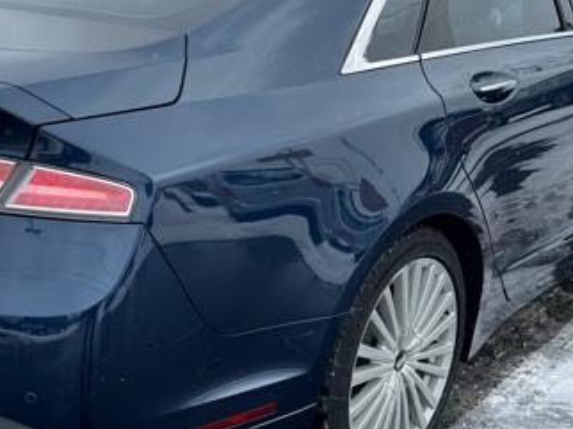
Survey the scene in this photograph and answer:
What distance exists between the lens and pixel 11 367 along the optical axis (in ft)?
5.80

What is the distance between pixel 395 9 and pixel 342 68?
36 centimetres

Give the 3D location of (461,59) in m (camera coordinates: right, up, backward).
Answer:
(0.51, 0.45, -2.73)

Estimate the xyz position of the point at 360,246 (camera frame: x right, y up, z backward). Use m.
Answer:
(0.17, -0.07, -2.19)

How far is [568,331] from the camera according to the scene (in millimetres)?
3681

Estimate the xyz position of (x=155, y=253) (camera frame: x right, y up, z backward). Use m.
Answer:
(-0.26, -0.08, -1.80)

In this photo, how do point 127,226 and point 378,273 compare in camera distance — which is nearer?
point 127,226

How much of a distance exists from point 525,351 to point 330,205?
1.67m

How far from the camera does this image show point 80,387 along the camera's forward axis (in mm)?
1783

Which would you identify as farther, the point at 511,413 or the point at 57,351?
the point at 511,413

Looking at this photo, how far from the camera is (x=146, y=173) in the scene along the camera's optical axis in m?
1.80

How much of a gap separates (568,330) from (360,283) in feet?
5.75

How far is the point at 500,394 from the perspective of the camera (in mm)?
3177

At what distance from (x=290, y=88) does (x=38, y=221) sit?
69 centimetres

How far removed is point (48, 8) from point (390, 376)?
1345 millimetres

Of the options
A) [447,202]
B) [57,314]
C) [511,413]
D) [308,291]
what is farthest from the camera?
[511,413]

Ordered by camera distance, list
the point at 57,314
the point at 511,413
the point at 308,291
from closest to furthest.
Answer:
the point at 57,314 → the point at 308,291 → the point at 511,413

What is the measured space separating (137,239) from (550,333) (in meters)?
2.33

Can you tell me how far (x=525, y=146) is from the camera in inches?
114

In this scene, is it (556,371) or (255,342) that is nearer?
(255,342)

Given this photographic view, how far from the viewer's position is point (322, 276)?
2.12 meters

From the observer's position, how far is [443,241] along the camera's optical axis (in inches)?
102

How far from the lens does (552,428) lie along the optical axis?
2979 millimetres
